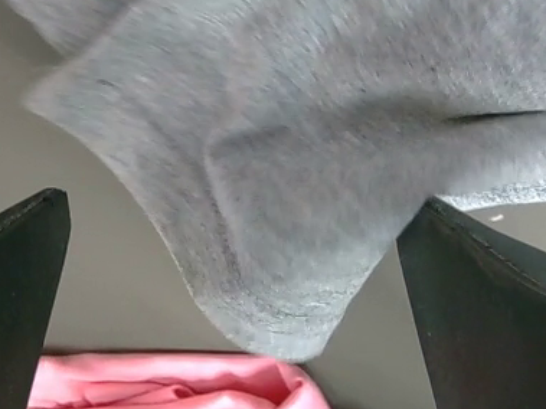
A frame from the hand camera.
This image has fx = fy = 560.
gripper advance to level with the grey t-shirt at [406, 42] (centimetres): 2
